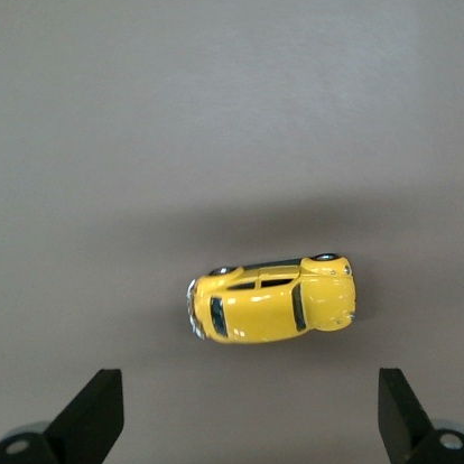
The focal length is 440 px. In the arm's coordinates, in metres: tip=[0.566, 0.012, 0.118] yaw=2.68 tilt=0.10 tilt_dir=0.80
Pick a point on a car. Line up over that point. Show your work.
Car: at (270, 298)
Where the gripper would land: (268, 278)
Offset right in the image ≈ 0.002 m
Offset up in the image ≈ -0.009 m
Image right, in the arm's axes = (cos(yaw), sin(yaw)) = (cos(2.68), sin(2.68)) = (-0.895, 0.445)
Image up, in the arm's axes = (-sin(yaw), cos(yaw)) = (-0.445, -0.895)
Move = offset right × image right + offset up × image up = 0.002 × (-0.895, 0.445) + (-0.009) × (-0.445, -0.895) = (0.002, 0.009) m
New position = tip + move = (0.566, 0.012) + (0.002, 0.009) = (0.568, 0.021) m
Length of the move = √(0.002² + 0.009²) = 0.009 m
Lined up to begin with (within 0.02 m)? 0.009 < 0.02, so yes
